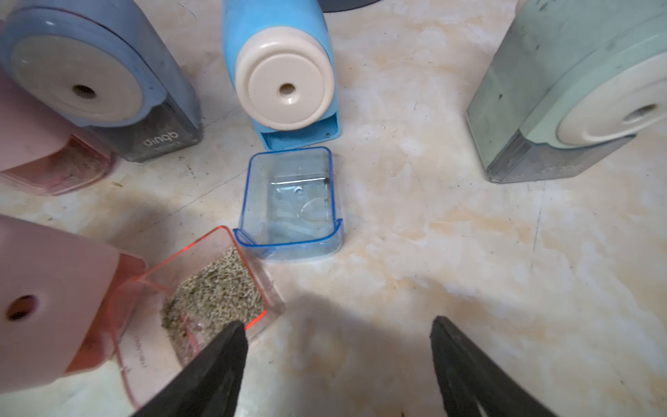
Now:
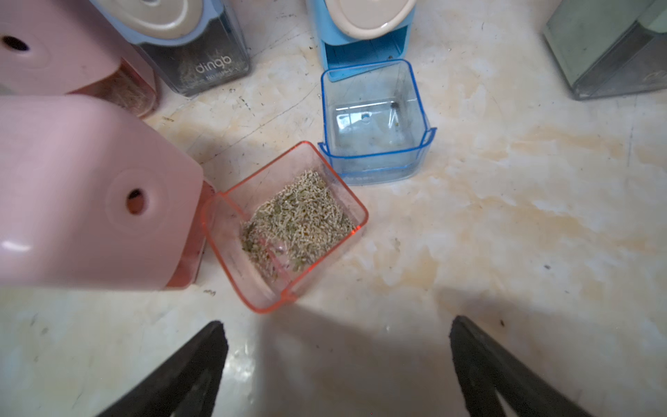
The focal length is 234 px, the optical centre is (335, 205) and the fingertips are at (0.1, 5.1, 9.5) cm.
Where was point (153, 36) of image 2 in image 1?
[97, 121]
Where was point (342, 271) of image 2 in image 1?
[256, 352]
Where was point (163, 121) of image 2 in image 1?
[112, 186]
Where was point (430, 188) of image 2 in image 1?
[350, 266]
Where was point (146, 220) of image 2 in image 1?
[32, 323]
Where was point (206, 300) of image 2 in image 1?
[119, 378]
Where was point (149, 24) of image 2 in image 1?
[92, 113]
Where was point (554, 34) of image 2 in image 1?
[471, 122]
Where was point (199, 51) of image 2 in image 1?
[148, 126]
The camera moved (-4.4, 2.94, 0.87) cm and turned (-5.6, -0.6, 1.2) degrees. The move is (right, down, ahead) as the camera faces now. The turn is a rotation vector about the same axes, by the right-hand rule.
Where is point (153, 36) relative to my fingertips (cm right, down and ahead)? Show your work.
In image 1: (97, 121)
Lens distortion: small, but non-square pixels can throw off triangulation
Depth by eye ≈ 12.8 cm
Right of the camera ≈ -10.1 cm
Down from the camera ≈ -8.6 cm
Offset = (right, down, depth) - fingertips = (-10.1, -8.6, 12.8) - (0.1, 5.1, 9.5) = (-10.2, -13.7, 3.3) cm
Is that point where the fingertips would close? no
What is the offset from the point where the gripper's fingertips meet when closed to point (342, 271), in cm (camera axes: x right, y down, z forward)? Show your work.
In image 1: (256, 352)
Lens distortion: small
Without the rotation = (256, 352) rotated by (5.6, 0.6, -1.2) degrees = (266, 323)
Disparity in x = 266 - 342 = -76 px
Pixels from centre = 266 - 335 = -69 px
Depth = (focal length · move right - pixels from centre · move ahead) / disparity = (234 · (-4.4) - (-69) · 0.87) / (-76) = (-1029.6 - (-60.03)) / (-76) = -969.57 / (-76) = 12.8 cm
Right of the camera ≈ 0.4 cm
Down from the camera ≈ 3.4 cm
Offset = (right, down, depth) - fingertips = (0.4, 3.4, 12.8) - (0.1, 5.1, 9.5) = (0.3, -1.7, 3.3) cm
Is that point where the fingertips would close? no
